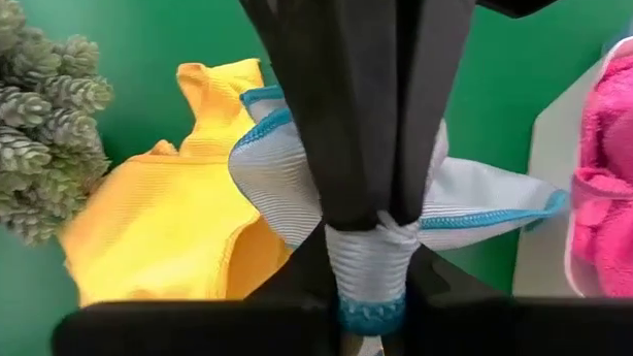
Q1. Estimate, in the real 3D scene, the distance from the yellow towel at (163, 230) to pixel (290, 263). Answer in m.
A1. 0.152 m.

Q2. Estimate, in the real 3D scene, the distance from pixel (19, 46) to pixel (139, 310). Answer in m.
A2. 0.203 m.

Q3. Estimate, in the real 3D scene, the distance from pixel (510, 147) to pixel (499, 241). Answer in m.
A3. 0.080 m.

Q4. Estimate, in the real 3D scene, the distance from pixel (182, 193) to pixel (402, 280). Answer in m.
A4. 0.178 m.

Q5. Which is further into the scene, pixel (402, 280) or the yellow towel at (163, 230)?
A5. The yellow towel at (163, 230).

Q6. What's the distance from my viewpoint to pixel (499, 241)? Answer in m.
A6. 0.252 m.

